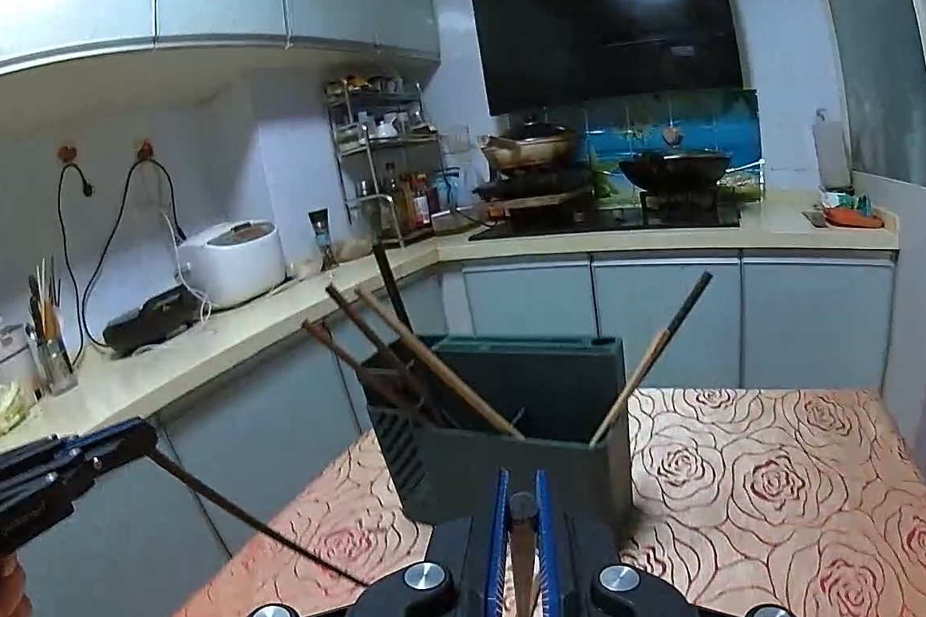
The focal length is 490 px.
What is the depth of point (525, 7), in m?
1.32
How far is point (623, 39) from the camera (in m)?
1.26
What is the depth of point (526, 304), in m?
1.30
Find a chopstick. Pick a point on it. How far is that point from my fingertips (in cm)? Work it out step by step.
Where the fingertips would meet: at (526, 498), depth ≈ 12.9 cm
Chopstick: at (666, 334), depth ≈ 31.9 cm
Ahead = object depth − fingertip depth = 31.9 − 12.9 = 19.0 cm
Right of the fingertips ≈ 9.5 cm
Down from the fingertips ≈ -5.5 cm
Straight-line distance = √(ahead² + right² + down²) = √(19.0² + 9.5² + (-5.5)²) = 21.9 cm
